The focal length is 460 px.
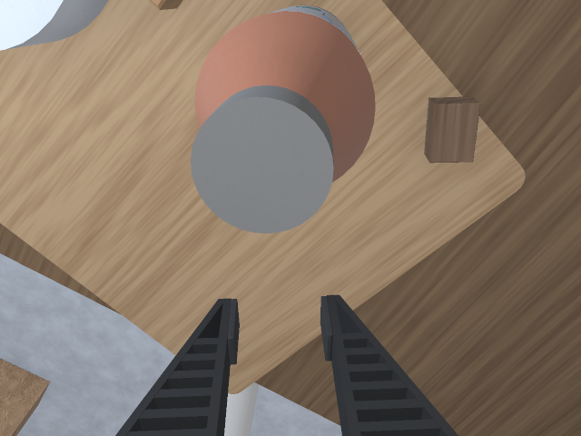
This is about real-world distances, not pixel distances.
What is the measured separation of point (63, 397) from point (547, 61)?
166.3 centimetres

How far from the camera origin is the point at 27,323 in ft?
4.508

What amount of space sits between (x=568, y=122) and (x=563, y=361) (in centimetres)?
17.8

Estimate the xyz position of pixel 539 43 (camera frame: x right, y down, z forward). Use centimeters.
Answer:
(13.2, -9.3, 24.6)

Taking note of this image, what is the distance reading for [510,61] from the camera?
0.822 feet

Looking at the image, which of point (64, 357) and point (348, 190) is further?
point (64, 357)

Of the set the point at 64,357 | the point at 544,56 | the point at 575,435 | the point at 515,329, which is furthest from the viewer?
the point at 64,357

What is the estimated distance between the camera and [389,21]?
0.802ft

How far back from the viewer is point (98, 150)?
0.288m

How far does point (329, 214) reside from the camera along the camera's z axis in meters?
0.296

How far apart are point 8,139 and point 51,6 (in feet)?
0.380

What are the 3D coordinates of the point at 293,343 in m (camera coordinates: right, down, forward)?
(0.002, 0.093, 0.343)

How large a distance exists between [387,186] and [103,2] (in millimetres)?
189

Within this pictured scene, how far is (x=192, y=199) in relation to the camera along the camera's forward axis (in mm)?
298

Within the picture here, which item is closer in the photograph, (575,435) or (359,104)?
(359,104)

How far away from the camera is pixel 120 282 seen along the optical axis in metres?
0.331

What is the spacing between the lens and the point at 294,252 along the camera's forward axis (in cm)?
30.9
